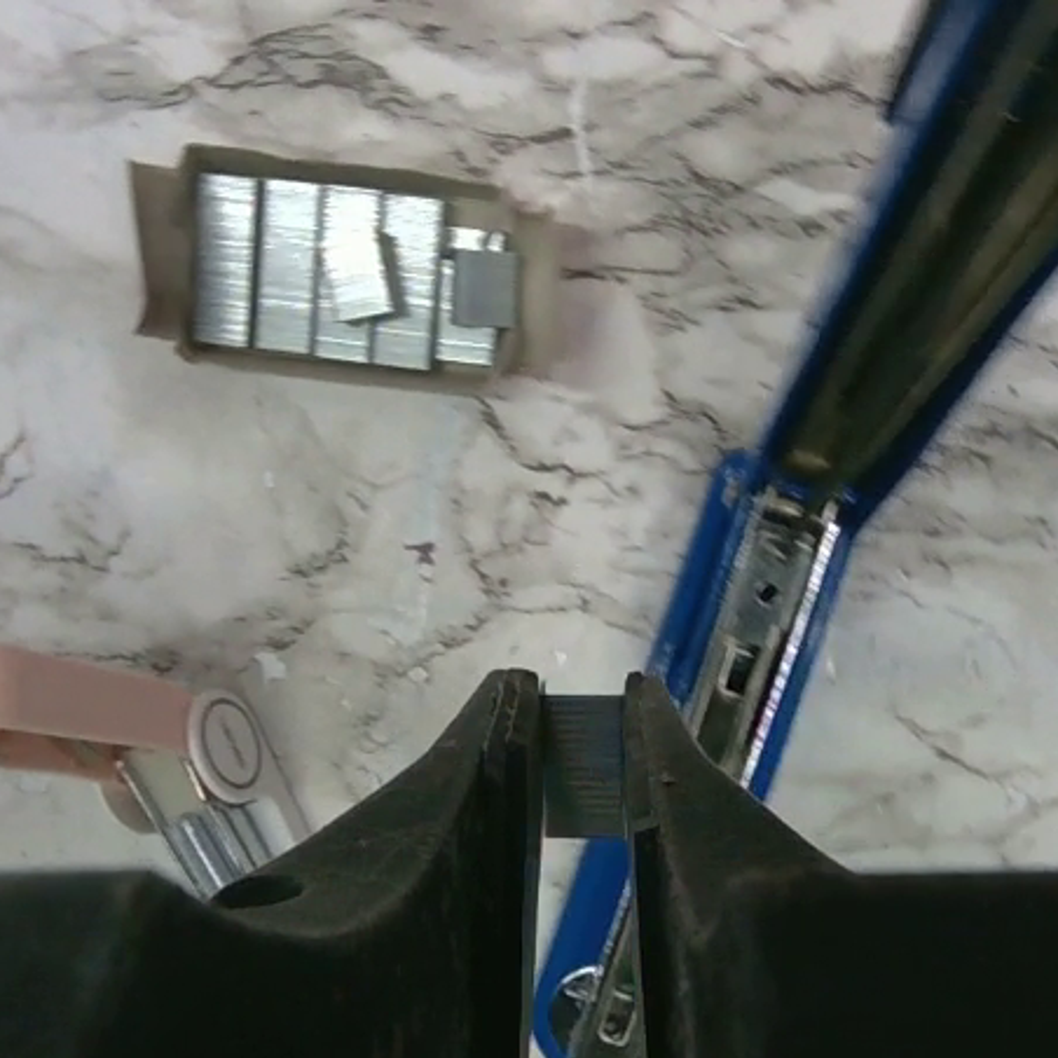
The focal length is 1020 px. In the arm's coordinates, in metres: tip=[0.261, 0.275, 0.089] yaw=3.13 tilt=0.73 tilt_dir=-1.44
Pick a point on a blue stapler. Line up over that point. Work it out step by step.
Blue stapler: pixel (925, 298)
Spot straight below the gripper: (641, 603)
Error right in the picture ≈ 0.044 m
Error up in the picture ≈ 0.055 m
Picture right, in the arm's axes = (cos(yaw), sin(yaw)) = (cos(3.13), sin(3.13)) = (-1.000, 0.012)
Picture up, in the arm's axes = (-sin(yaw), cos(yaw)) = (-0.012, -1.000)
Move = error right × picture right + error up × picture up = 0.044 × (-1.000, 0.012) + 0.055 × (-0.012, -1.000) = (-0.045, -0.054) m
Target = tip + move = (0.261, 0.275) + (-0.045, -0.054) = (0.216, 0.221) m
Distance to move = √((-0.045)² + (-0.054)²) = 0.070 m
Lined up before the move (within 0.02 m)? 0.070 ≥ 0.02, so no
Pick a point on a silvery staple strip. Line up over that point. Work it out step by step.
Silvery staple strip: pixel (223, 193)
Spot straight below the gripper: (641, 603)
Error right in the picture ≈ -0.083 m
Error up in the picture ≈ 0.087 m
Picture right, in the arm's axes = (cos(yaw), sin(yaw)) = (cos(3.13), sin(3.13)) = (-1.000, 0.012)
Picture up, in the arm's axes = (-sin(yaw), cos(yaw)) = (-0.012, -1.000)
Move = error right × picture right + error up × picture up = -0.083 × (-1.000, 0.012) + 0.087 × (-0.012, -1.000) = (0.082, -0.088) m
Target = tip + move = (0.261, 0.275) + (0.082, -0.088) = (0.343, 0.187) m
Distance to move = √(0.082² + (-0.088)²) = 0.120 m
Lined up before the move (within 0.02 m)? 0.120 ≥ 0.02, so no
